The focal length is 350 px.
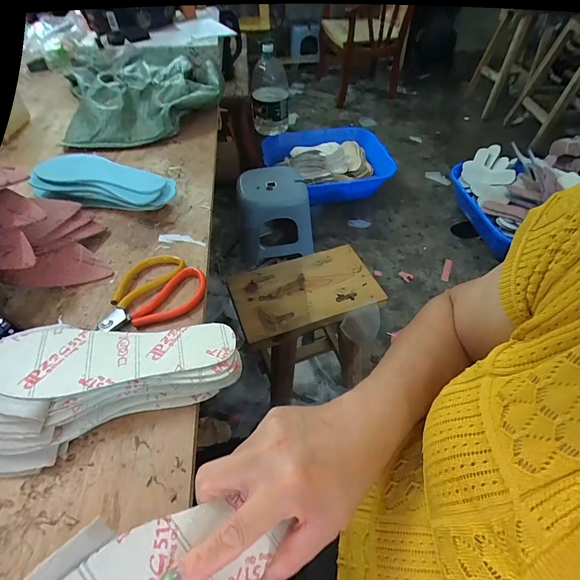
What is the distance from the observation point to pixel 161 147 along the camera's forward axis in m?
0.69

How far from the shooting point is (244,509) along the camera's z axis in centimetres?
20.5

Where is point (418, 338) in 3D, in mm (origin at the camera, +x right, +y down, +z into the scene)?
(130, 49, 352)

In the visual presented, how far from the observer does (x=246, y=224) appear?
1405 mm

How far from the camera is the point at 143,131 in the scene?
690 mm

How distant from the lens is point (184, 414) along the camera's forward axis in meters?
0.34

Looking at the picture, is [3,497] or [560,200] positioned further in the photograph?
[3,497]

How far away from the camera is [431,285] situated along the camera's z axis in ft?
4.49

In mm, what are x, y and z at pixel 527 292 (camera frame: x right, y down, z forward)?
(153, 2, 225)

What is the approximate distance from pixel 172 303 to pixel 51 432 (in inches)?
7.00

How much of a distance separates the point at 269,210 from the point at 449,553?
1209mm

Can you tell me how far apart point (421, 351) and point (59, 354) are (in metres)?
0.34

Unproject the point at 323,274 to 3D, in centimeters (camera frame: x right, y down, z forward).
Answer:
(7.8, -3.6, 81.8)

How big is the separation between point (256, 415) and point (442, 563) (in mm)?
838

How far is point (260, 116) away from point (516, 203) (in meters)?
1.46

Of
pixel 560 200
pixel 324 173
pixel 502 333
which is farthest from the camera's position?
pixel 324 173

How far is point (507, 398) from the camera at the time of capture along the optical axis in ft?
0.63

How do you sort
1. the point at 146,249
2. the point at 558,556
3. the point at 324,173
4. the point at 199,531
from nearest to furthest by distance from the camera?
1. the point at 558,556
2. the point at 199,531
3. the point at 146,249
4. the point at 324,173

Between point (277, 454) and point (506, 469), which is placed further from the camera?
point (277, 454)

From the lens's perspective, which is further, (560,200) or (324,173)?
(324,173)

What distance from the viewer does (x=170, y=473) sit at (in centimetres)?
30.4

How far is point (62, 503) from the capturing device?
291 mm

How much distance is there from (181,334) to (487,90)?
2.71m
